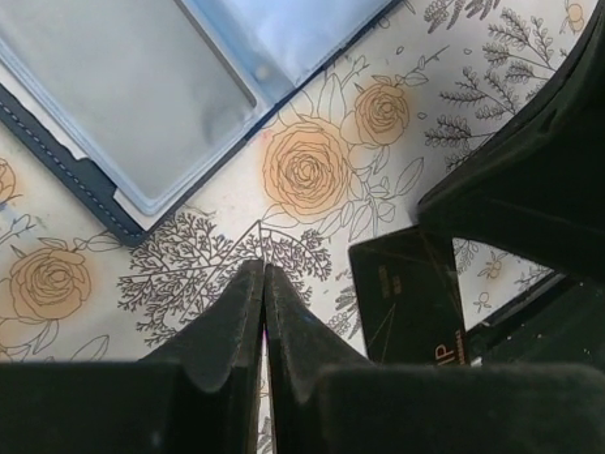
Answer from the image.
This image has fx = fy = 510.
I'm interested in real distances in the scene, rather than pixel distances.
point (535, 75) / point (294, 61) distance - 0.13 meters.
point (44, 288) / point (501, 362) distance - 0.22 meters.
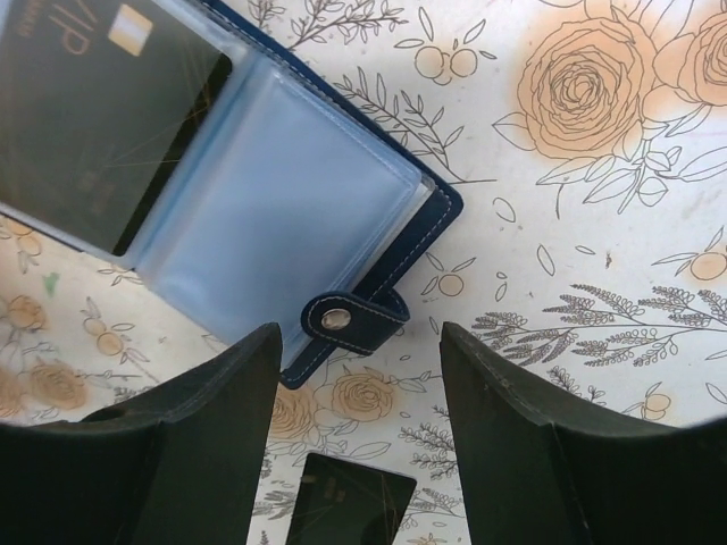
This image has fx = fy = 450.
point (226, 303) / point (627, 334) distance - 0.15 meters.
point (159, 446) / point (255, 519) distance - 0.20 meters.
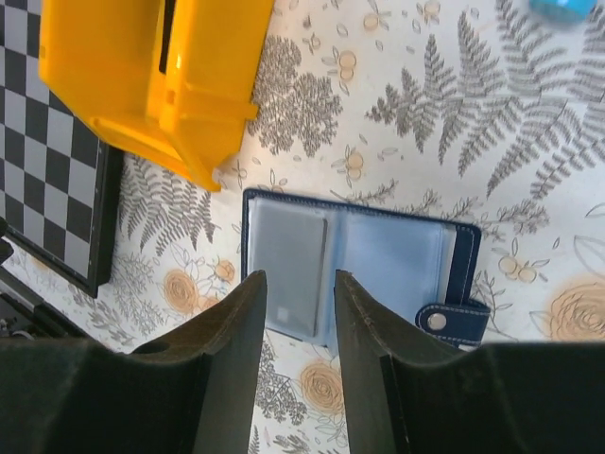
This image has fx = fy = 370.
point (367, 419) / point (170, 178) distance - 0.27 meters.
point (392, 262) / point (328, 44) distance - 0.14 meters.
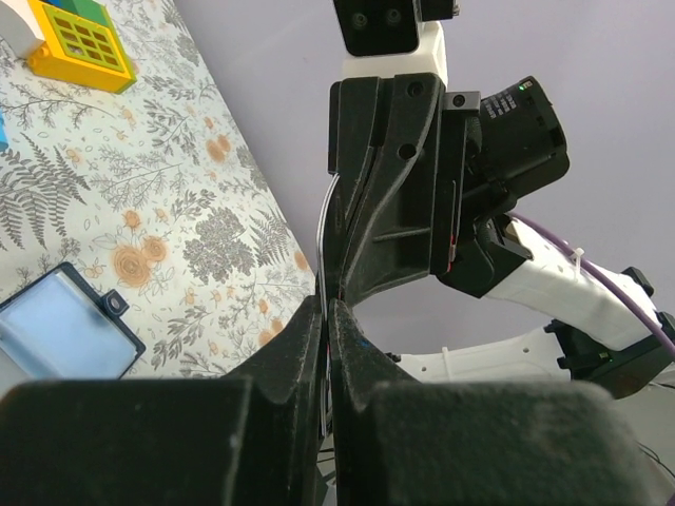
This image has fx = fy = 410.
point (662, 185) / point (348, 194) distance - 0.65 meters.
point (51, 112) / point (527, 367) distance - 0.56 meters.
